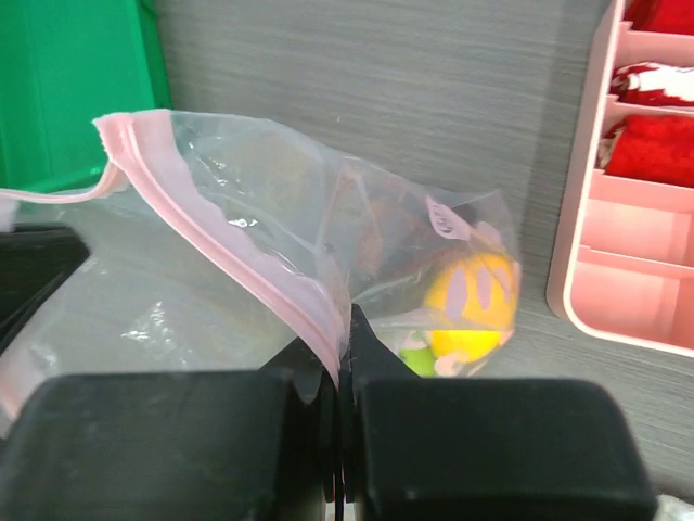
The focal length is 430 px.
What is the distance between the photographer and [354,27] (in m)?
0.45

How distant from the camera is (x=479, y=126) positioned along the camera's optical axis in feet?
1.36

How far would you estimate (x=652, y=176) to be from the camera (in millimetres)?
324

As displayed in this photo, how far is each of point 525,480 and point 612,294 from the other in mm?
416

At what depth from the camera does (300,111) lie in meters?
0.45

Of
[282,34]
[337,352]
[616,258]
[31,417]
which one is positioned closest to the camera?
[31,417]

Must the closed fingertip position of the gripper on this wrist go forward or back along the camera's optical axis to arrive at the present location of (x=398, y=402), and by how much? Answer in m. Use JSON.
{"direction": "back", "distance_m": 0.116}

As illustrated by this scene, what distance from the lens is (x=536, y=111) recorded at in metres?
0.41

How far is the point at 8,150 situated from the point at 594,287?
2.152 feet

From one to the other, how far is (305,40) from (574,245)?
1.117 feet

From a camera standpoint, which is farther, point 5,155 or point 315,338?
point 5,155

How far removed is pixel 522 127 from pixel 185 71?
36.7 centimetres

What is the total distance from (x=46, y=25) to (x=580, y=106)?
2.001 feet

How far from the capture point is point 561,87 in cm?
40.6

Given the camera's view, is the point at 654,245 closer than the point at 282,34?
Yes

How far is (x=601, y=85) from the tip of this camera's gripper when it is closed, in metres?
0.30

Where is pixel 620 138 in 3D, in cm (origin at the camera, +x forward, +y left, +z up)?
(32.7, -21.2, 9.5)

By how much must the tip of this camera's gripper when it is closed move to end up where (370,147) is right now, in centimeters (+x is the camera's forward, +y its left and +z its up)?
(28.2, -2.5, 13.3)

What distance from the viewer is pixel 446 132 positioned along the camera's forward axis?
0.42 m

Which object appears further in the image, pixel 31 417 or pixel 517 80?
pixel 517 80

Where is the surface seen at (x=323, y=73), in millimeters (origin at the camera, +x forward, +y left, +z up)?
(447, 26, 197)

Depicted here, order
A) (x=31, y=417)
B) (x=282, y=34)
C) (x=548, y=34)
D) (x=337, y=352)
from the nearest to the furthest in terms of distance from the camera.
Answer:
(x=31, y=417), (x=337, y=352), (x=548, y=34), (x=282, y=34)

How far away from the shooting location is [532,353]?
389mm

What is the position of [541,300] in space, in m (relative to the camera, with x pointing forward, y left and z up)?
(0.392, -0.179, -0.037)

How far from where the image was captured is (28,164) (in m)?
0.49

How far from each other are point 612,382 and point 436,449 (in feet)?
1.40

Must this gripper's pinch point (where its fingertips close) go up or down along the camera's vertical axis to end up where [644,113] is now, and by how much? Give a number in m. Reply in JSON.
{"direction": "up", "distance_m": 0.133}
